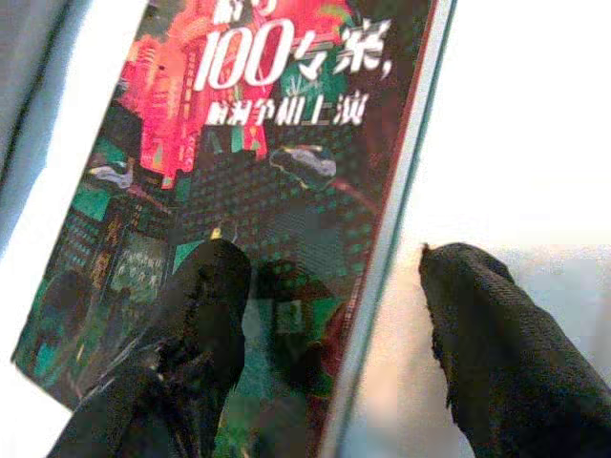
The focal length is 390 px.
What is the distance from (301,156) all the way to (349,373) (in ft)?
0.202

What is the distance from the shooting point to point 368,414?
0.098 meters

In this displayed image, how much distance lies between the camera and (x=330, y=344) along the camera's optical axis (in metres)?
0.101

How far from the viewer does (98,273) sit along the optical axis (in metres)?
0.159

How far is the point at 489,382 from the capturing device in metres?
0.066

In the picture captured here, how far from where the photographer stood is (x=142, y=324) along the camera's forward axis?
6.6 cm

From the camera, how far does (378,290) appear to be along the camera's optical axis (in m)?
0.103

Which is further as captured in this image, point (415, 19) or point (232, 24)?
point (232, 24)

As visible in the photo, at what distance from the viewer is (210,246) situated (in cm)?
9.6

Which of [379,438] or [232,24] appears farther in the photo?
[232,24]

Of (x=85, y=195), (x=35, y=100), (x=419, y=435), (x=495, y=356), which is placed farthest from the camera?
(x=35, y=100)

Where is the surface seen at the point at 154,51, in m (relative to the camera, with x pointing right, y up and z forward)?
(-0.068, 0.080, 0.177)

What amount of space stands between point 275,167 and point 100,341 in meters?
0.096

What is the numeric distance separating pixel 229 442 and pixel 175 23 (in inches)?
6.55

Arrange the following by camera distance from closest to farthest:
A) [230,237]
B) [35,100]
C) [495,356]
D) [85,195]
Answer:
[495,356]
[230,237]
[85,195]
[35,100]

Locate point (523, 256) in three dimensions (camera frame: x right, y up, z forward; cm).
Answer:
(5.2, -0.7, 9.3)

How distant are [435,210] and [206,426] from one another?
0.240 ft

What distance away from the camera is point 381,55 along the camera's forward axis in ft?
0.356

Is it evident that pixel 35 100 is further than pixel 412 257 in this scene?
Yes

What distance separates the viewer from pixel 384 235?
0.334 feet

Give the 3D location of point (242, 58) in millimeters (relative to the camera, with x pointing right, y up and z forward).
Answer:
(-23, 61, 141)

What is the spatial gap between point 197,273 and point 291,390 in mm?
45

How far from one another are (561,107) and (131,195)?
15.1 cm
